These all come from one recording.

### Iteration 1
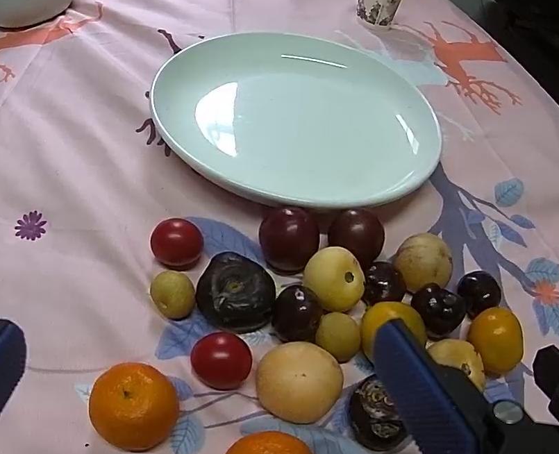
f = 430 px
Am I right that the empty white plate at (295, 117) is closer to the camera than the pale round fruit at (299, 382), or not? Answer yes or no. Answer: No.

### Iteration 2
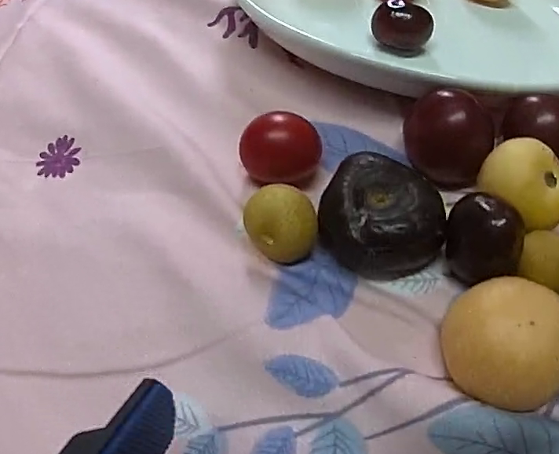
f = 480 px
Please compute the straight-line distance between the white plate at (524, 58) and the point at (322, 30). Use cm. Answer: Straight line: 12.5cm.
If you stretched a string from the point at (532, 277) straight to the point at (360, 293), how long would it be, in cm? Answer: I get 6.1cm.
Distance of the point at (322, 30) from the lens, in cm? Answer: It's roughly 26.6cm from the lens.

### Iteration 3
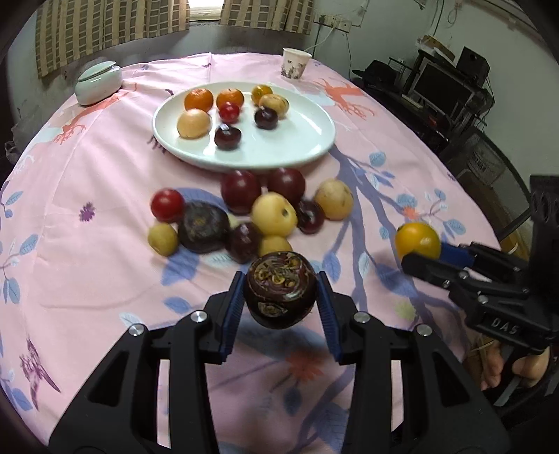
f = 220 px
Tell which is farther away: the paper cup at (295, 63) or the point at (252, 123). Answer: The paper cup at (295, 63), I'd say.
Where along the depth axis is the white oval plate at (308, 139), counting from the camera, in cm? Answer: I'd estimate 29.1cm.
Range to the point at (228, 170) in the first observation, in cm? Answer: I'd estimate 32.3cm.
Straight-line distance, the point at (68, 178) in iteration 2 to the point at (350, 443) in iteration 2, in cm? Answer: I get 16.6cm.

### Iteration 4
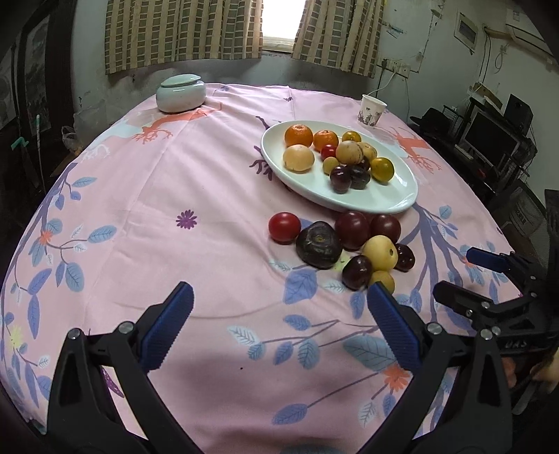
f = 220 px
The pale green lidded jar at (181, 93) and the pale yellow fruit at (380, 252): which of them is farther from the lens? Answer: It would be the pale green lidded jar.
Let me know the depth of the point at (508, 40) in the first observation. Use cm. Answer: 113.7cm, roughly.
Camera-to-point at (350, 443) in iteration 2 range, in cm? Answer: Approximately 13.4cm.
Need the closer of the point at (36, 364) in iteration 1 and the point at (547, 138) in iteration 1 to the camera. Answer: The point at (36, 364) in iteration 1 is closest.
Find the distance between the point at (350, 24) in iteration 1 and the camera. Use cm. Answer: Approximately 55.5cm.
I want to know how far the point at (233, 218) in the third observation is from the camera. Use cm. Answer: Looks like 19.9cm.
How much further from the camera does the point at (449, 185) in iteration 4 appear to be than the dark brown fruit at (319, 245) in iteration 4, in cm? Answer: Looks like 16.5cm.
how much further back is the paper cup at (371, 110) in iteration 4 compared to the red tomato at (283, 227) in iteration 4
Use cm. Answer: Depth difference is 26.5cm.
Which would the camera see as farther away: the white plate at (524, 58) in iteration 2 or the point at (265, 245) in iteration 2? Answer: The white plate at (524, 58) in iteration 2 is the more distant one.
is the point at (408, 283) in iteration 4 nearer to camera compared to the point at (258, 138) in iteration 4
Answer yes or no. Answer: Yes.
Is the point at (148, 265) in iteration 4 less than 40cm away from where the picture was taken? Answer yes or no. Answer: Yes.
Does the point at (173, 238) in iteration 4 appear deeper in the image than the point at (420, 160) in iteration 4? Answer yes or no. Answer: No.
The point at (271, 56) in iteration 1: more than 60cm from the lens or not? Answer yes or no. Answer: No.
